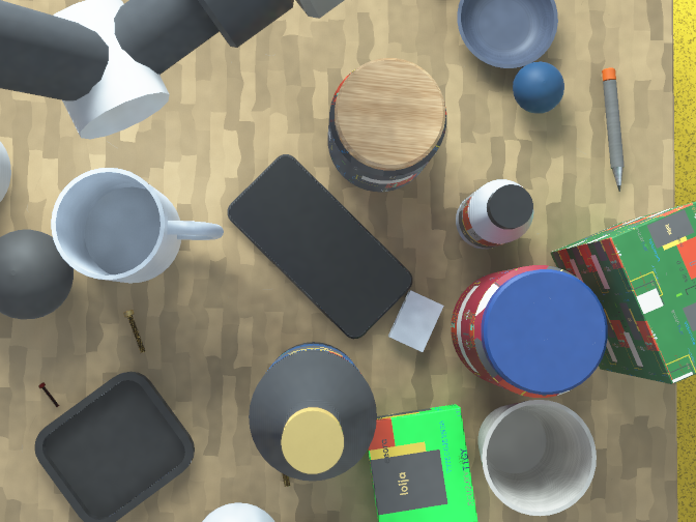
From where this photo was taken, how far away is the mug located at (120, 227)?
77.4 cm.
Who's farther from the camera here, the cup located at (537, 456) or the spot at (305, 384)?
The cup located at (537, 456).
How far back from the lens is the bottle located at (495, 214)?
67.7 cm.
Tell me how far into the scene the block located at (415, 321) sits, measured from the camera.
76.6 cm.
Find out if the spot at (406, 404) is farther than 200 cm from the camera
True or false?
False.
